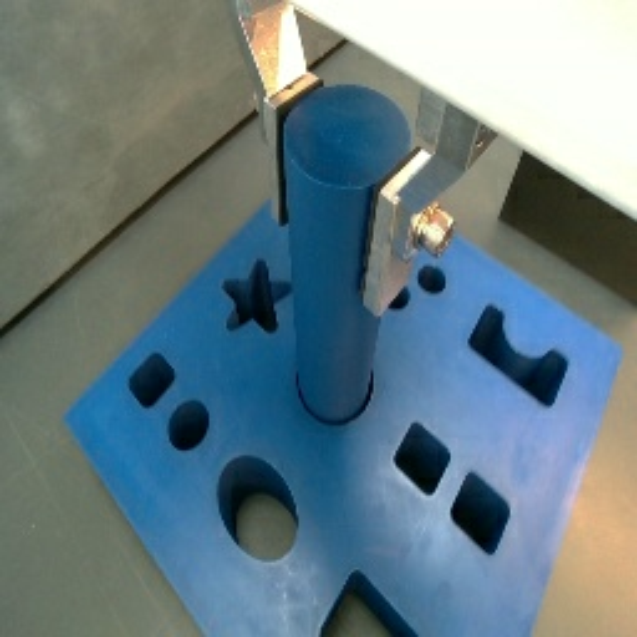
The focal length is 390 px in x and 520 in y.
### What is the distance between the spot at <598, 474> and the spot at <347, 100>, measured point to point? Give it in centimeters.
roughly 24.2 centimetres

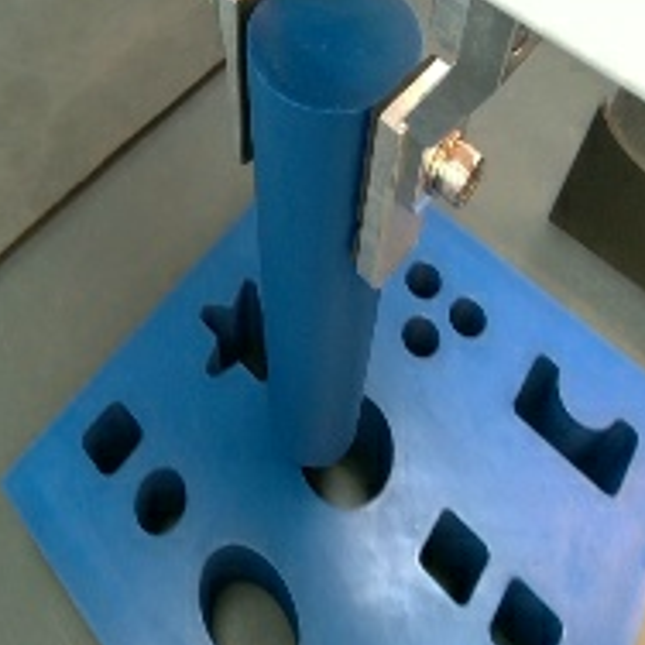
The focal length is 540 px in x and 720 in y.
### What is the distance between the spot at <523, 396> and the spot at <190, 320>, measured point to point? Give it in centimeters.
roughly 17.6 centimetres

